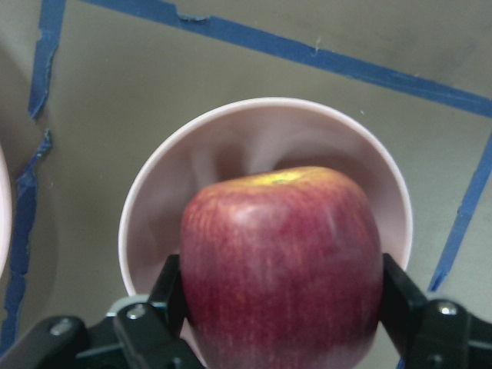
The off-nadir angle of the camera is 16 deg.
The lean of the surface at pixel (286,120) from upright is 77 deg.
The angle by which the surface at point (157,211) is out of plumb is 59 deg.
